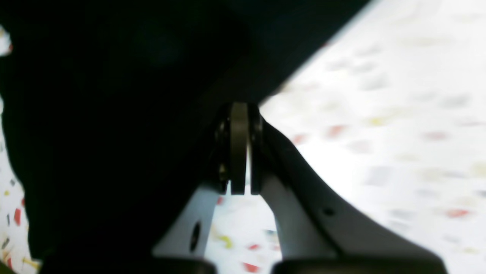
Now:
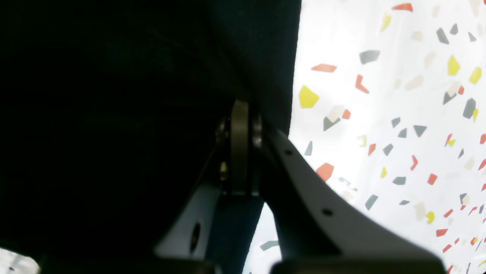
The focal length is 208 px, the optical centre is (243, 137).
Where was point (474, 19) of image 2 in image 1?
out of view
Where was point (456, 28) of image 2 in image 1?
out of view
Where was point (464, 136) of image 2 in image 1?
out of view
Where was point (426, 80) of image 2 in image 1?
out of view
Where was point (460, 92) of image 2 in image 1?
out of view
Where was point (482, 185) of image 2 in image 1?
out of view
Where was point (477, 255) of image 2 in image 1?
out of view
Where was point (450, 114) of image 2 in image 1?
out of view
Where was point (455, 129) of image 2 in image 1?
out of view
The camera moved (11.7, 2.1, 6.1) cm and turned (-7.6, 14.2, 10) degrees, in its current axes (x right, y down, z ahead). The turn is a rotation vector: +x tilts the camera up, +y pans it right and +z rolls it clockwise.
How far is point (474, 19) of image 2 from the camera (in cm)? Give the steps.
In image 1: out of view, so can't triangulate
Estimated depth ≈ 11.5 cm
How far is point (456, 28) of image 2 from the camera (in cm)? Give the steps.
In image 1: out of view, so can't triangulate
Estimated depth ≈ 11.5 cm
